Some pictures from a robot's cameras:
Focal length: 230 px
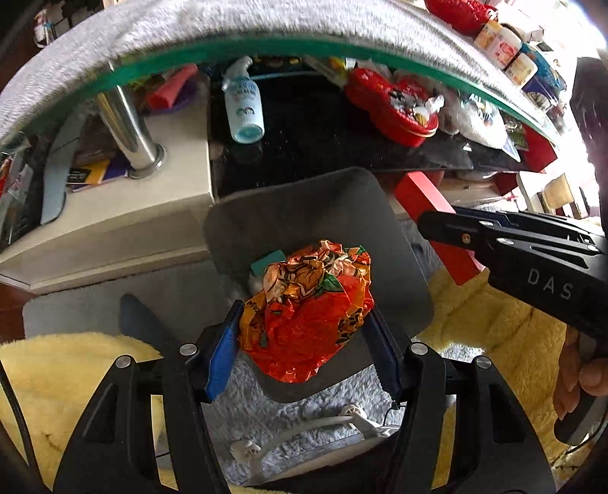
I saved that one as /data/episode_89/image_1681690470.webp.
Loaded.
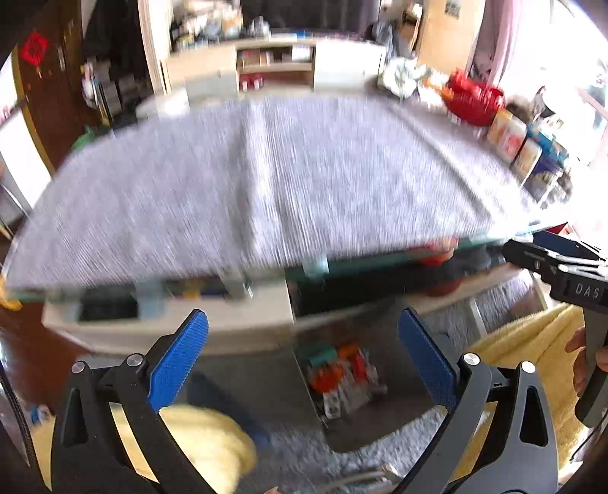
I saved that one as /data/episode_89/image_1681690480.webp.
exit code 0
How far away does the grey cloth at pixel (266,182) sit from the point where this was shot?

approximately 0.250 m

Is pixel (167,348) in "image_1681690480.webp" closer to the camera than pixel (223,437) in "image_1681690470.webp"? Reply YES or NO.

YES

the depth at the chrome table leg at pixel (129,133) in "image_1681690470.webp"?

approximately 0.157 m

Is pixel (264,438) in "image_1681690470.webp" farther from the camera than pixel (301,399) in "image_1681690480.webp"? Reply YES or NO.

NO

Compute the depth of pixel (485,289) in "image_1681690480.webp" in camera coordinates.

approximately 0.583 m

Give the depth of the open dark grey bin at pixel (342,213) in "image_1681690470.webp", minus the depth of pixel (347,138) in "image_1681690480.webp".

-0.093 m

